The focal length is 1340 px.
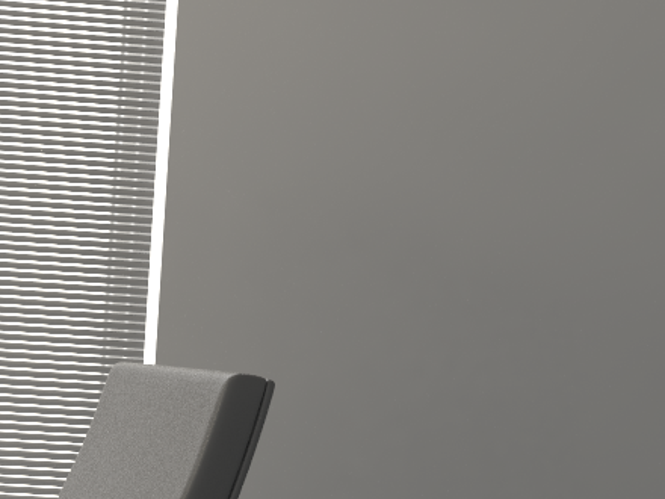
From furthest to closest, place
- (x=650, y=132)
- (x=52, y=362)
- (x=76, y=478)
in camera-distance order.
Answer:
(x=650, y=132) > (x=52, y=362) > (x=76, y=478)

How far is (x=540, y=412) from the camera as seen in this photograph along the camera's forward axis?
3045 millimetres

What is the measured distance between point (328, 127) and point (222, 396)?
70.2 inches

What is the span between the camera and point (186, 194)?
2.95m

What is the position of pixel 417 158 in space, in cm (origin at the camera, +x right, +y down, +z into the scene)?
(19, -20, 304)

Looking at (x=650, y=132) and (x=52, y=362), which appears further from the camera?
(x=650, y=132)

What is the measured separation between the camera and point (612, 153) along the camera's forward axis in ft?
10.2

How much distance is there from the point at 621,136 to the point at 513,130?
25 centimetres

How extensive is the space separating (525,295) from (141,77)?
989 mm

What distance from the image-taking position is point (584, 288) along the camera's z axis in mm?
3081

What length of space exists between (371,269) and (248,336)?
31 cm

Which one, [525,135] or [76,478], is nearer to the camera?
[76,478]

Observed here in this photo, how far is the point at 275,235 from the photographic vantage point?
298 cm

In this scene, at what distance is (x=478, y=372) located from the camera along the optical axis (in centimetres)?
303

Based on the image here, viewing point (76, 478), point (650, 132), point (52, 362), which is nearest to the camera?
point (76, 478)

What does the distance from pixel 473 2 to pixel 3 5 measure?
1.05 metres

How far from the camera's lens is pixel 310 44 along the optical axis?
302 cm

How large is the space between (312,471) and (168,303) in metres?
0.49

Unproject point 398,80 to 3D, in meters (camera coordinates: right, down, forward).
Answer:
(0.14, -0.37, 3.05)

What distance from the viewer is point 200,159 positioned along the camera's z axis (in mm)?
2961

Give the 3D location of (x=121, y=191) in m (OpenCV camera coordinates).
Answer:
(-0.47, -0.13, 3.00)

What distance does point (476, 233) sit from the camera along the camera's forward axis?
305 centimetres
